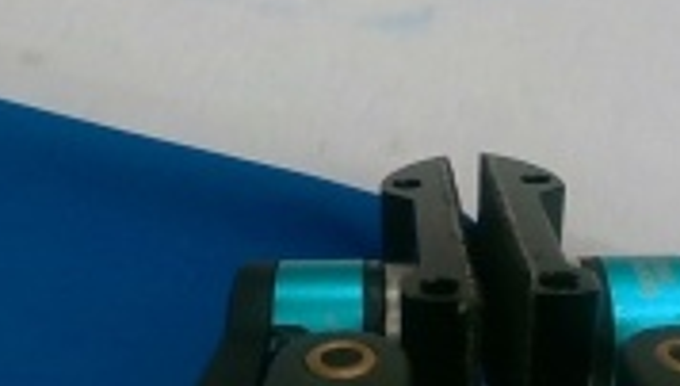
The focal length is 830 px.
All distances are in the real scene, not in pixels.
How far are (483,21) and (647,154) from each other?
41 millimetres

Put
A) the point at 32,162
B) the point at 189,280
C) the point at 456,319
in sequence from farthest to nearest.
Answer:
1. the point at 32,162
2. the point at 189,280
3. the point at 456,319

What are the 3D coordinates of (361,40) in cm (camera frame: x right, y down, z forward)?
(0.4, -2.8, 15.6)

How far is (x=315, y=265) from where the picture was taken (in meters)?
0.09

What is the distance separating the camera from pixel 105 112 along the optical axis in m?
0.16

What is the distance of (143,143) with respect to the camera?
0.15 metres

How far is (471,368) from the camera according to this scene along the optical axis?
8.3 centimetres

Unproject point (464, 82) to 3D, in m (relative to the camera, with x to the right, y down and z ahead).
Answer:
(0.022, -0.019, 0.146)

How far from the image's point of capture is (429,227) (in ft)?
0.31

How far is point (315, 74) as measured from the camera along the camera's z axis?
154mm

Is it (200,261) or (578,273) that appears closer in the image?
(578,273)

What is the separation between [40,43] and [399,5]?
7.3 cm

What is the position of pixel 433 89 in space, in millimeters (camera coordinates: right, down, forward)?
(17, -18, 147)

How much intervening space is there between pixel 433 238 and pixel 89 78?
0.10m

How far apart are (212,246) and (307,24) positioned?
0.174 feet

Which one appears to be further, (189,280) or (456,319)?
(189,280)

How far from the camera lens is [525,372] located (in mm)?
82

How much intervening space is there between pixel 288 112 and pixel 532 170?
5.7 centimetres

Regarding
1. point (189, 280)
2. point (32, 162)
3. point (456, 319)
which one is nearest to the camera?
point (456, 319)

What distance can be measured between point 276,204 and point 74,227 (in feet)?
0.12

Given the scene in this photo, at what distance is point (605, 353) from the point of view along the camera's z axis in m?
0.08

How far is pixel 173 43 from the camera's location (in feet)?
0.54
